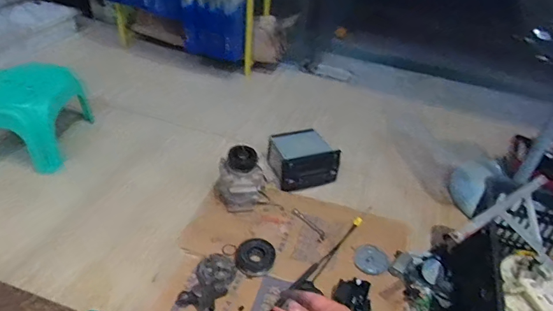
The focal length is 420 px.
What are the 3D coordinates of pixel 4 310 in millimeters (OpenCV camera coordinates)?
(-643, 367, 986)

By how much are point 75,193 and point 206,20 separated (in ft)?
3.096

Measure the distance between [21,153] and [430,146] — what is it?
1.542 meters

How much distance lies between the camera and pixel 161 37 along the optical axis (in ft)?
6.729

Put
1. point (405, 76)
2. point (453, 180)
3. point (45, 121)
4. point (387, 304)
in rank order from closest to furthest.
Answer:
point (387, 304) → point (45, 121) → point (453, 180) → point (405, 76)

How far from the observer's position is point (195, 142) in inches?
60.25

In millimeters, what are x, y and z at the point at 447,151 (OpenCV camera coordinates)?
(727, -18, 1770)

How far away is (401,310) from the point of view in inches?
42.86

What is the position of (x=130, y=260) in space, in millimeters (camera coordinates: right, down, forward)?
(-400, 288, 1145)

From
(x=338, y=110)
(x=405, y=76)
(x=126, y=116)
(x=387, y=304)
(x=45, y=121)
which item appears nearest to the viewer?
(x=387, y=304)

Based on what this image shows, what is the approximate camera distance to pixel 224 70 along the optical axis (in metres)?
2.077

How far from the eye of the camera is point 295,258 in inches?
45.50

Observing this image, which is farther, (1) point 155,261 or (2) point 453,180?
(2) point 453,180

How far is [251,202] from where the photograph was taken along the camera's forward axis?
1305 millimetres

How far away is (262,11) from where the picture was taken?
6.508 feet

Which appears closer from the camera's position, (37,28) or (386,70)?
(37,28)

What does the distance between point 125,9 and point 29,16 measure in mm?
536

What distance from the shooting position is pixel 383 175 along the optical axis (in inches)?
60.46

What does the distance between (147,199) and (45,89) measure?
1.596 feet

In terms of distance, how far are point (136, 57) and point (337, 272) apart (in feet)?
4.805

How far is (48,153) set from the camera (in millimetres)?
1352

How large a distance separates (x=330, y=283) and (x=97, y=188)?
82.8 cm

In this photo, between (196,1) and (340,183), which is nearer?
(340,183)
